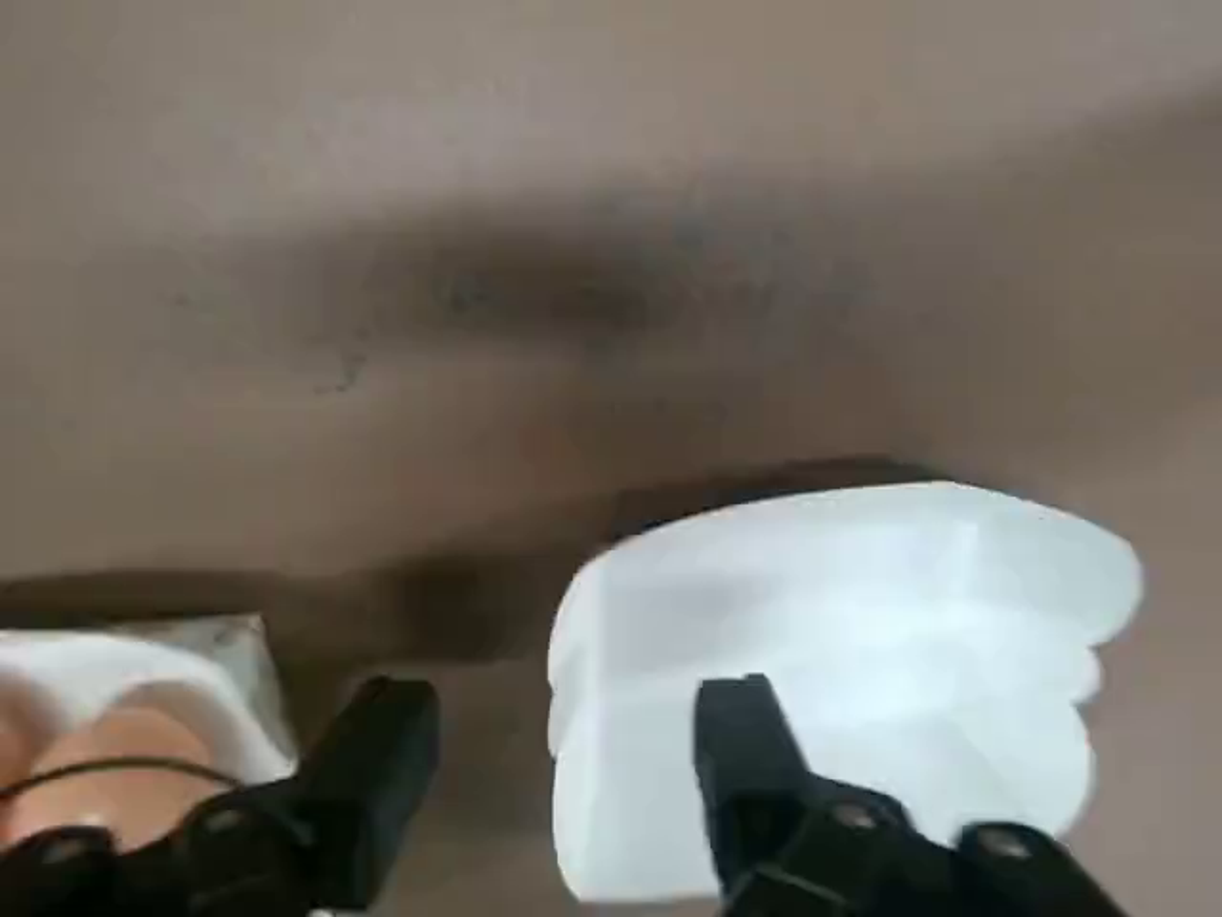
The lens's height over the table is 186 millimeters.
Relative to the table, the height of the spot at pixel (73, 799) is 29 millimeters.
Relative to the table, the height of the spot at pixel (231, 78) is 0 millimeters.
